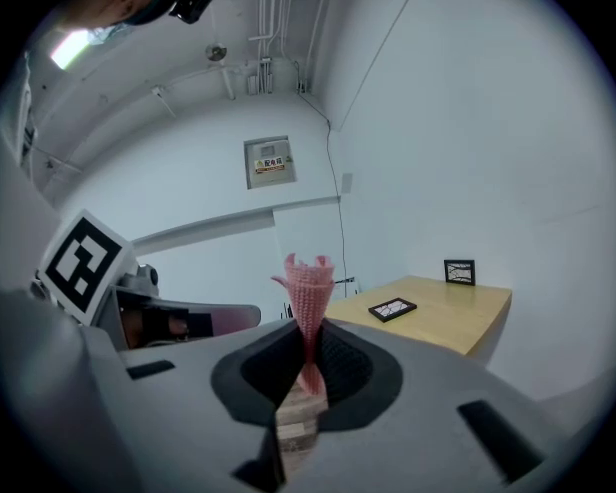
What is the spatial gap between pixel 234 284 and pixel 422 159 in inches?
65.43

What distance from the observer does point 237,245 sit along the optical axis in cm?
134.2

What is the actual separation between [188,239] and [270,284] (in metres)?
0.927

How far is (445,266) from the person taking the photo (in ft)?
1.862

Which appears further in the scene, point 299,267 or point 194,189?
point 194,189

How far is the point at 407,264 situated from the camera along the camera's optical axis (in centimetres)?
84.6

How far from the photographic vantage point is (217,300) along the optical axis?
1286mm

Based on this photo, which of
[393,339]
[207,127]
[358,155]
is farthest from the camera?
[207,127]

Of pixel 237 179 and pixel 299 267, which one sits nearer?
pixel 299 267

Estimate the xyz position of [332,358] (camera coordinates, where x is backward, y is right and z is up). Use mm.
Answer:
(-80, 15, -69)

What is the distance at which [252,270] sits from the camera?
1.353 meters

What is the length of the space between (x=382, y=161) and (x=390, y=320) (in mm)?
938

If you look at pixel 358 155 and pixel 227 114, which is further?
pixel 227 114

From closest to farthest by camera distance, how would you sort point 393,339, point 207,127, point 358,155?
point 393,339 < point 358,155 < point 207,127

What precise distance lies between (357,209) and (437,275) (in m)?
0.873

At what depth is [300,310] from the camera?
87 mm

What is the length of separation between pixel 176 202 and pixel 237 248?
0.761 metres

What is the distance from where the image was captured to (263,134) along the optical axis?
4.273 feet

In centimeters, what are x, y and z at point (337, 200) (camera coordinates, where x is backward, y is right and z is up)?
(-142.0, 28.8, 45.0)

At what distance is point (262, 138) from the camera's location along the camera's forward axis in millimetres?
1299

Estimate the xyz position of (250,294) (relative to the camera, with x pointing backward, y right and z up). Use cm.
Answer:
(-133.8, -54.1, -45.3)

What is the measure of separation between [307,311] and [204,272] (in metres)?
1.560

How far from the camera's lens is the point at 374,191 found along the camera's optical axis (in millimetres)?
1025
